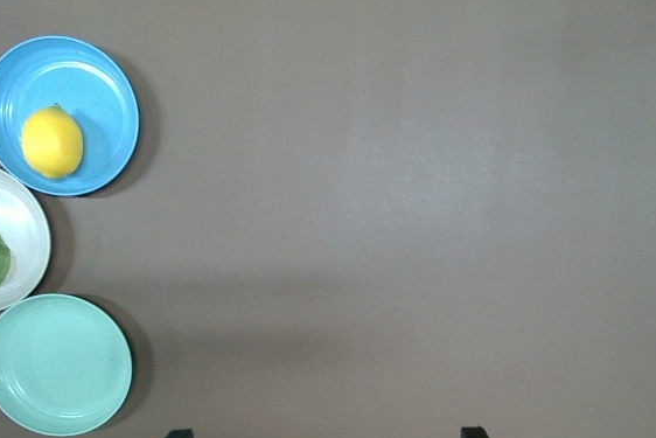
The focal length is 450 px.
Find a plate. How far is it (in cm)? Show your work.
Position in the image: (46, 71)
Edges: (60, 36), (60, 195)
Apparent span = 195 − 36 = 159 px
Actual span ≈ 19.9 cm
Distance from the camera = focal length × actual span ÷ apparent span = 450 × 19.9 ÷ 159 = 56.3 cm
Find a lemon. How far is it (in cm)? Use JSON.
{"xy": [50, 133], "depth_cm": 53.6}
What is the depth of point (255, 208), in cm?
61.4
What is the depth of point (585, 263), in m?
0.63
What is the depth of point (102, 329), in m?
0.62
